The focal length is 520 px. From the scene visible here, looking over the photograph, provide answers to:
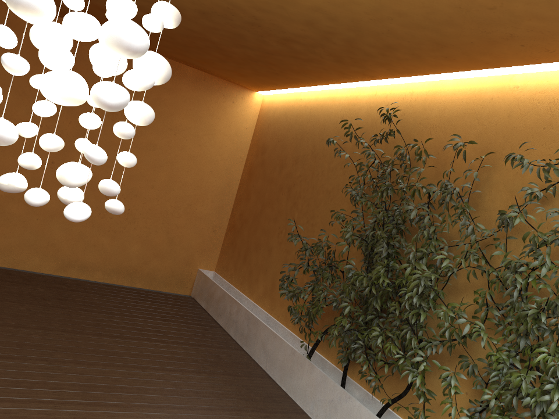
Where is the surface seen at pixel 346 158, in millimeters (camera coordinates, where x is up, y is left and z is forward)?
(505, -673, 5147)

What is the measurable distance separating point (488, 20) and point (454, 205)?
1180 mm

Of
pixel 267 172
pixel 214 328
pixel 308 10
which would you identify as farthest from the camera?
pixel 267 172

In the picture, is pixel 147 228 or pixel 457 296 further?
pixel 147 228

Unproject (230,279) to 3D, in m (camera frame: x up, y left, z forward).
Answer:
(-0.94, 0.66, 6.85)

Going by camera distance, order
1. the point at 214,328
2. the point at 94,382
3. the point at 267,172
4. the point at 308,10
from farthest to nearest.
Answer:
the point at 267,172, the point at 214,328, the point at 94,382, the point at 308,10

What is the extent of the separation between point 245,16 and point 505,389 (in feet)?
10.4

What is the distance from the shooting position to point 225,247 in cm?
721

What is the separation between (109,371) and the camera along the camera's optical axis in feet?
13.5

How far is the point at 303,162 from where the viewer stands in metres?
5.88

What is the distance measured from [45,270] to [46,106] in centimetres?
508

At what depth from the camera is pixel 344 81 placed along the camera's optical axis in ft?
17.1

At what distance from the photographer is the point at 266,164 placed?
6.71m

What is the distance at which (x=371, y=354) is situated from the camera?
3.96m

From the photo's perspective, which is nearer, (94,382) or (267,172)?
(94,382)

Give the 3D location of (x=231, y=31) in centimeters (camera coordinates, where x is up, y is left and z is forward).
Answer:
(157, 42, 455)

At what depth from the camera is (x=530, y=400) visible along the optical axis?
263 cm

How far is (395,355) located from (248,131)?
4.30 meters

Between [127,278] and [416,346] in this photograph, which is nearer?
[416,346]

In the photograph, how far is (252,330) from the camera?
5490 millimetres

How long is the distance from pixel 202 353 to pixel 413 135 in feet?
9.44

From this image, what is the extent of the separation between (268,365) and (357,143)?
235cm

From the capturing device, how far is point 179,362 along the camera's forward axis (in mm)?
4693
